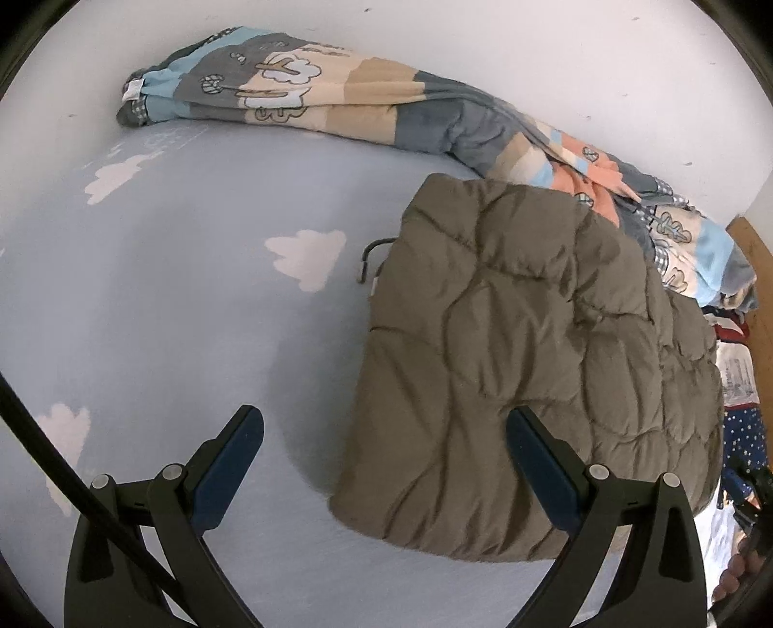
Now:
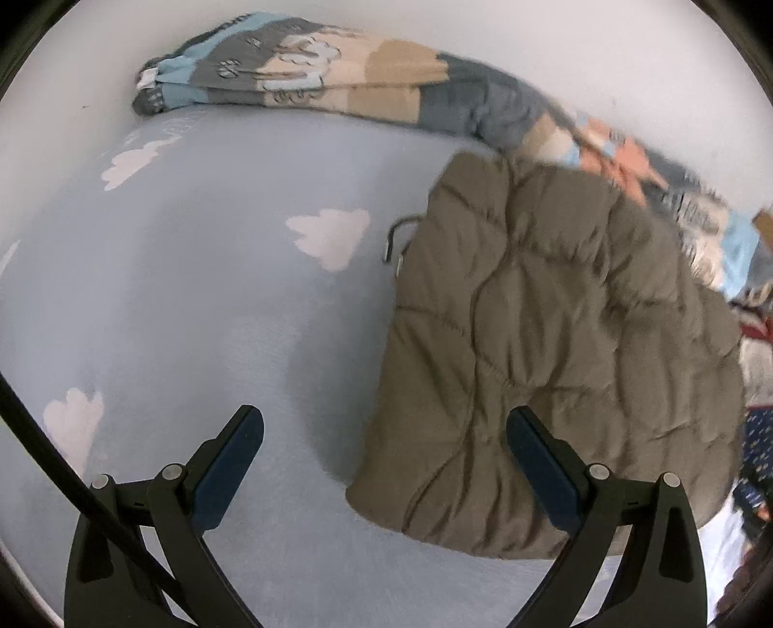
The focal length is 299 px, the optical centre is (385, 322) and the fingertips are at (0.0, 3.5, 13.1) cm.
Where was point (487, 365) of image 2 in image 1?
[459, 380]
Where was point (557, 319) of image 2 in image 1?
[523, 335]
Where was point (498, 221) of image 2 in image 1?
[468, 242]
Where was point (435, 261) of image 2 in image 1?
[407, 282]
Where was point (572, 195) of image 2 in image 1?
[540, 216]
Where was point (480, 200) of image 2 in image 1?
[450, 223]
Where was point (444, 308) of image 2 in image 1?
[416, 328]
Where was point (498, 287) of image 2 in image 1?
[468, 306]
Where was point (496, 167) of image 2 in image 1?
[467, 190]
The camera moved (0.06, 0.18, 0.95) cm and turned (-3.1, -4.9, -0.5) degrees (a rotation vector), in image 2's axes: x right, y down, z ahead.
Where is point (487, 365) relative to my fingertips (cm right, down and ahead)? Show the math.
Match in image 1: (459, 380)
Lens distortion: small
Without the rotation = (459, 380) rotated by (3.1, 4.9, 0.5) degrees = (486, 365)
Shift in x = 486 - 487 = -1 px, too small to triangulate
Depth by eye ≈ 13.3 cm
Right of the camera ≈ 4.8 cm
Down from the camera ≈ 2.0 cm
Offset = (right, down, depth) - fingertips = (4.8, 2.0, 13.3) - (0.0, 3.5, 13.1) = (4.8, -1.5, 0.2) cm
Is that point where the fingertips would close? maybe
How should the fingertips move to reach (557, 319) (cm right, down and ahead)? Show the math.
Match in image 1: (523, 335)
Lens distortion: too large to triangulate
Depth by eye ≈ 13.9 cm
Right of the camera ≈ 9.1 cm
Down from the camera ≈ -0.2 cm
Offset = (right, down, depth) - fingertips = (9.1, -0.2, 13.9) - (0.0, 3.5, 13.1) = (9.1, -3.7, 0.8) cm
Is that point where the fingertips would close? no
